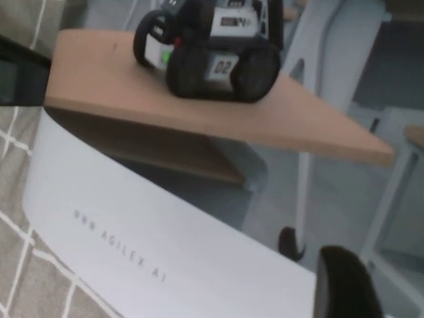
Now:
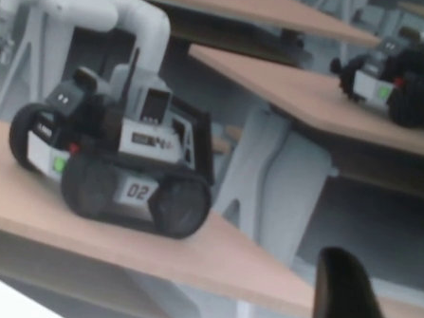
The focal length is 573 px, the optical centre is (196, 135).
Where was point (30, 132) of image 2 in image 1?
[148, 35]
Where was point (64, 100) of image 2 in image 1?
[174, 2]
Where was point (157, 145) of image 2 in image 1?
[240, 24]
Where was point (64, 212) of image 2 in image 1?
[168, 96]
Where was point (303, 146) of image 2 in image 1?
[360, 0]
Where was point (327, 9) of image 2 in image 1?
out of view
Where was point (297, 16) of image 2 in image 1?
out of view
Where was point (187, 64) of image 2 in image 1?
out of view
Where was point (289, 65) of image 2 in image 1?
out of view
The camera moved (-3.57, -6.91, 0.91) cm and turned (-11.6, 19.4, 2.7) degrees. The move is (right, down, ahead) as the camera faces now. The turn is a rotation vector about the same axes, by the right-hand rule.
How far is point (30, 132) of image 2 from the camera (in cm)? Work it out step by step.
In image 1: (148, 35)
Lens distortion: small
Without the rotation = (148, 35) rotated by (11.6, -19.4, -2.7) degrees = (-81, -100)
Parallax in y = -100 - 132 = -232 px
Pixels from centre = -100 - 135 = -235 px
Depth = (focal length * move down - pixels from centre * move ahead) / parallax = (573 * (-6.91) - (-235) * 0.91) / (-232) = (-3959.43 - (-213.85)) / (-232) = -3745.58 / (-232) = 16.1 cm
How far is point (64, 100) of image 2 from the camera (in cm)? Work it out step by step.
In image 1: (174, 2)
Lens distortion: small
Without the rotation = (174, 2) rotated by (11.6, -19.4, -2.7) degrees = (-52, -139)
Parallax in y = -139 - 100 = -239 px
Pixels from centre = -139 - 135 = -274 px
Depth = (focal length * move down - pixels from centre * move ahead) / parallax = (573 * (-6.91) - (-274) * 0.91) / (-239) = (-3959.43 - (-249.34)) / (-239) = -3710.09 / (-239) = 15.5 cm
